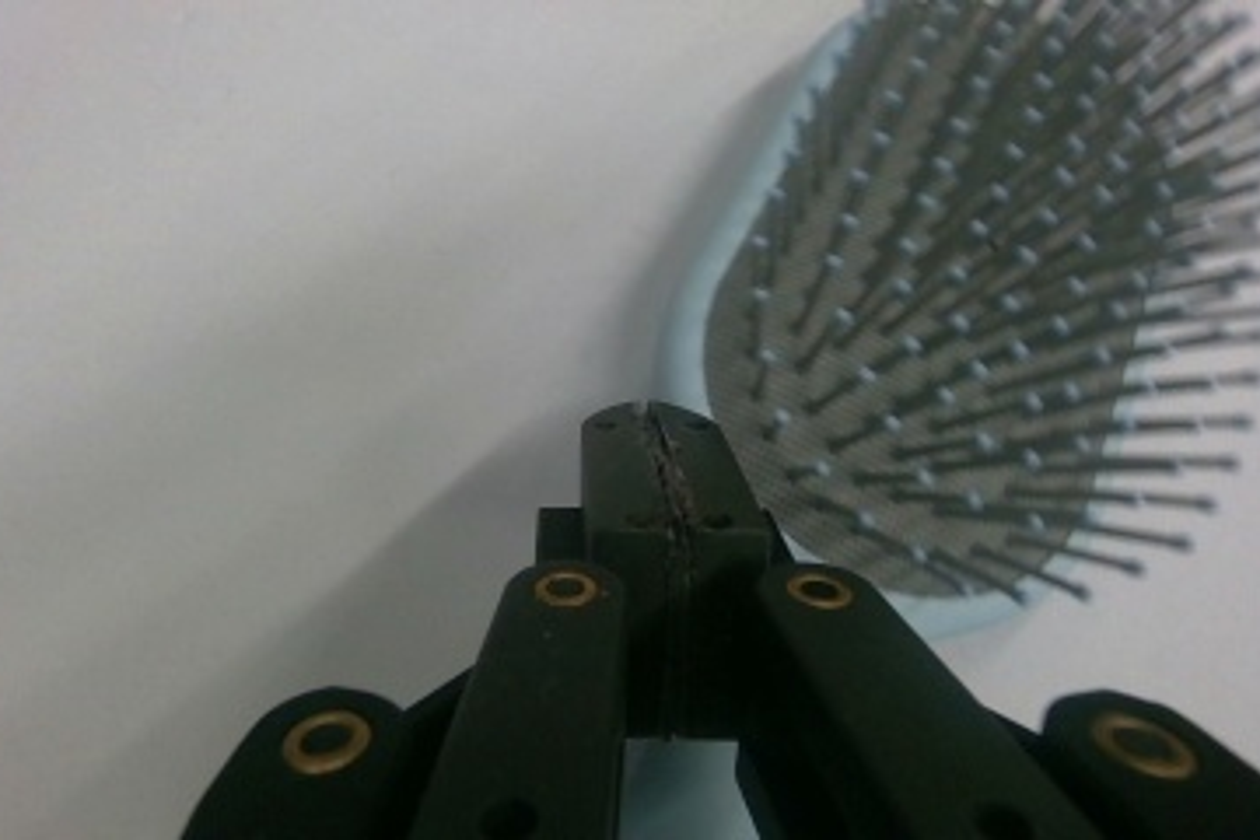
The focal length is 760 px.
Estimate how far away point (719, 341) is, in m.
0.12
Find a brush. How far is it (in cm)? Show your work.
Pixel: (978, 306)
Edges: (769, 148), (1240, 410)
Span in the image = √((1240 − 769)² + (410 − 148)²) = 539 px
True span ≈ 9.6 cm
Depth = focal length × true span ÷ span in the image = 760 × 9.6 ÷ 539 = 13.5 cm
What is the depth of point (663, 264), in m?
0.14
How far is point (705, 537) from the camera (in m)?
0.08
